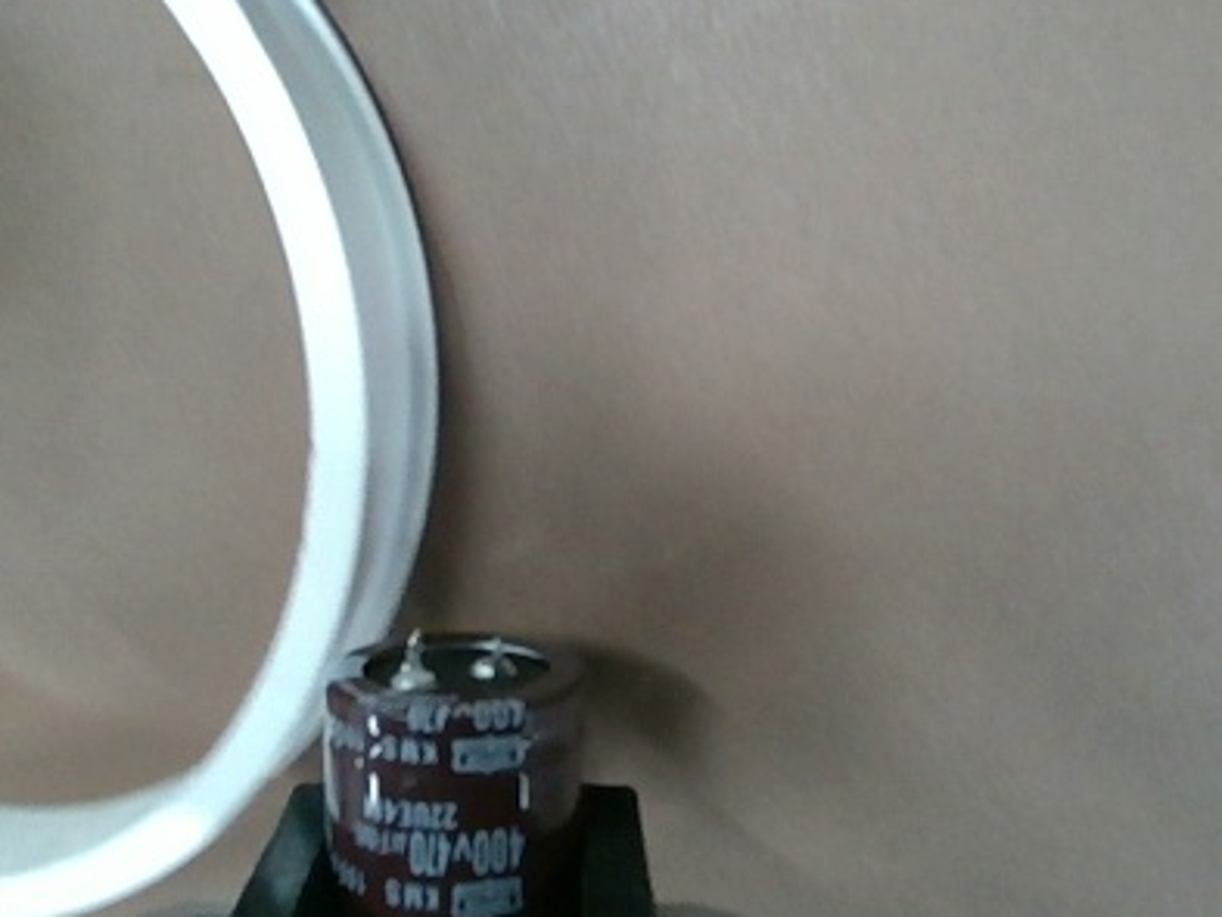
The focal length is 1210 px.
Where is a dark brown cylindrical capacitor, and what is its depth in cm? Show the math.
Position in the image: (449, 862)
Endpoints: (334, 868), (576, 868)
Apparent span = 576 - 334 = 242 px
Actual span ~ 2.7 cm
Depth = focal length * actual span / apparent span = 1210 * 2.7 / 242 = 13.5 cm
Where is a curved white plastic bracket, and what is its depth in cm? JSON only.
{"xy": [346, 430], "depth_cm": 14.8}
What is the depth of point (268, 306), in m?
0.17
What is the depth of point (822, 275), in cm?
14.8
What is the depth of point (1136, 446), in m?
0.14
